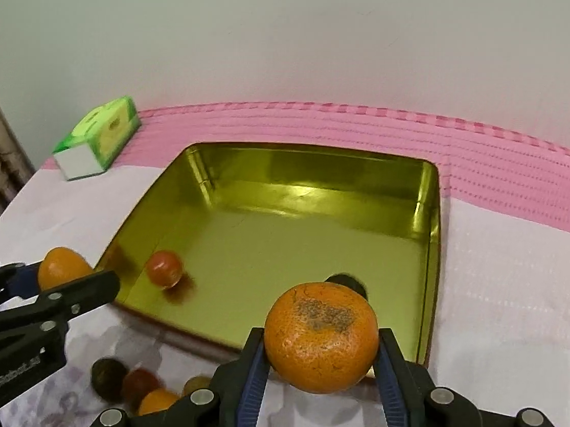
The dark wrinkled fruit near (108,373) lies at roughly 0.172 metres from the camera.
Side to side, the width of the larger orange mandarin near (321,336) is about 0.039 metres.
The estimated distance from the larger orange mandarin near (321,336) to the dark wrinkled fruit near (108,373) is 0.176 metres.
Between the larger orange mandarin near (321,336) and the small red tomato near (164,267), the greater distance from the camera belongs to the small red tomato.
